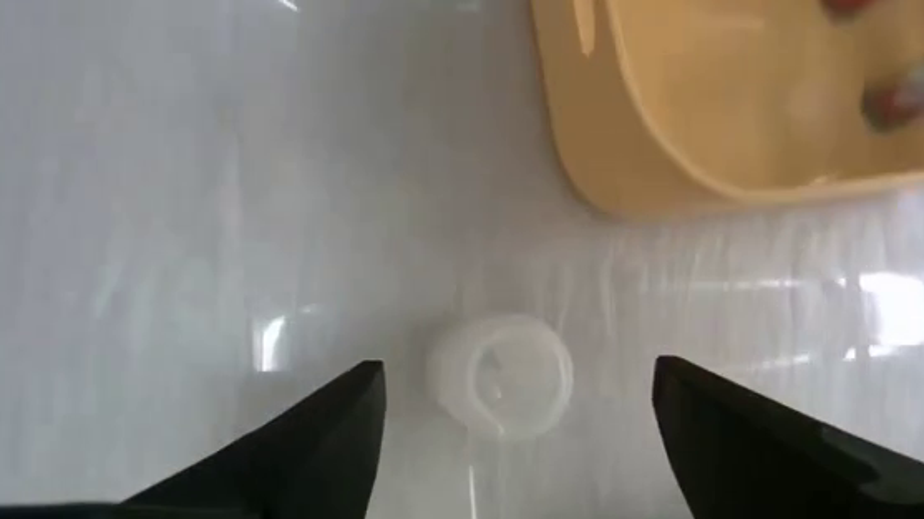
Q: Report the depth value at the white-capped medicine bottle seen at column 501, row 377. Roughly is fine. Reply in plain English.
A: 19 cm.
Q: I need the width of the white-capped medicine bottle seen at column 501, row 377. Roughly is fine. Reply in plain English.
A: 5 cm
